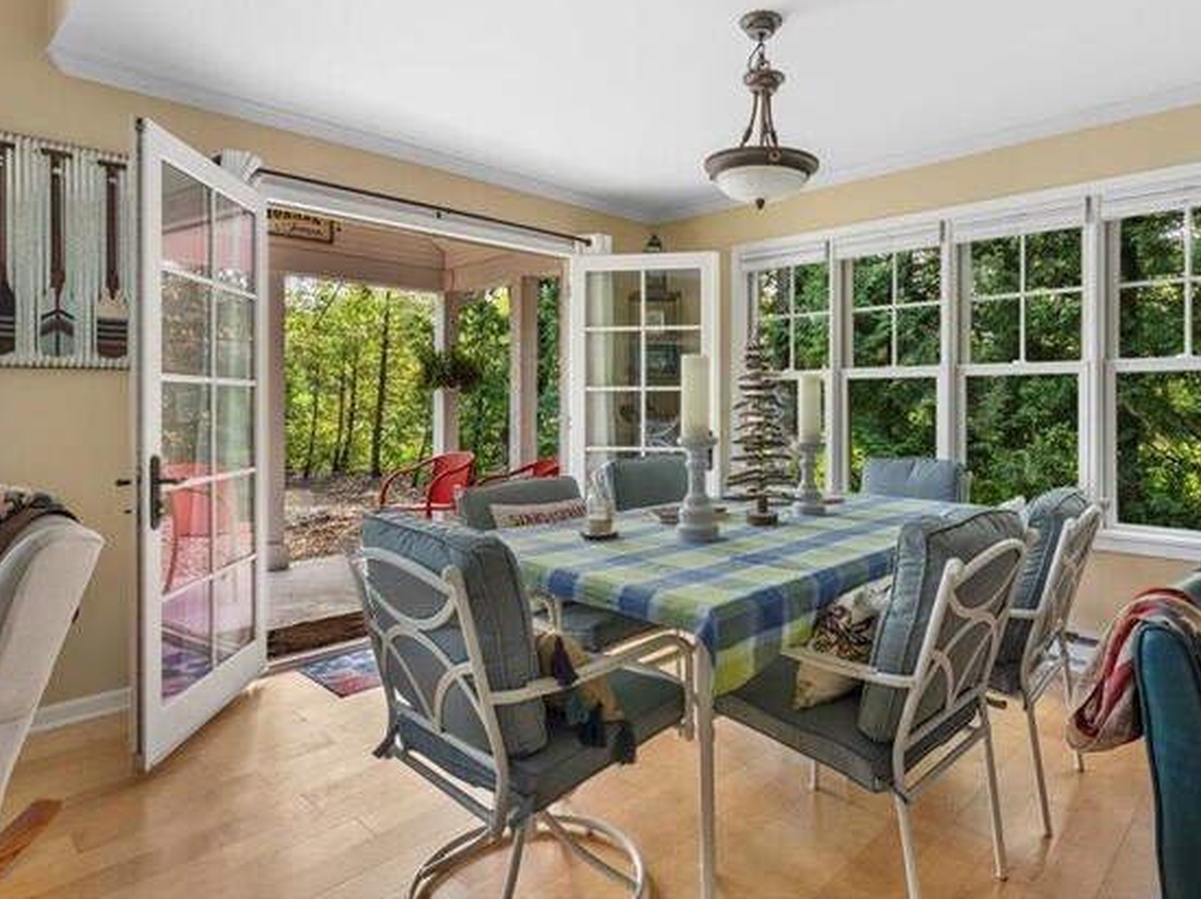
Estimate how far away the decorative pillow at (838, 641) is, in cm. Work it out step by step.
Edges: (892, 576), (797, 708)
Physical span ≈ 39.1 cm
Apparent span = √((892 - 797)² + (708 - 576)²) = 163 px
Focal length ≈ 740 px
Distance from the camera = focal length × physical span / apparent span = 740 × 39.1 / 163 = 177.5 cm
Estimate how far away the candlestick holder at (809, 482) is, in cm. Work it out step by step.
Edges: (811, 439), (811, 516)
Physical span ≈ 27.8 cm
Apparent span = 516 - 439 = 77 px
Distance from the camera = focal length × physical span / apparent span = 740 × 27.8 / 77 = 267.2 cm
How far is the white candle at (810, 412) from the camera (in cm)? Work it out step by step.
Edges: (811, 373), (810, 442)
Physical span ≈ 25.5 cm
Apparent span = √((811 - 810)² + (442 - 373)²) = 69 px
Distance from the camera = focal length × physical span / apparent span = 740 × 25.5 / 69 = 273.5 cm
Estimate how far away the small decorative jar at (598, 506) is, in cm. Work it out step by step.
Edges: (600, 473), (592, 539)
Physical span ≈ 20.2 cm
Apparent span = √((600 - 592)² + (539 - 473)²) = 66 px
Distance from the camera = focal length × physical span / apparent span = 740 × 20.2 / 66 = 226.5 cm
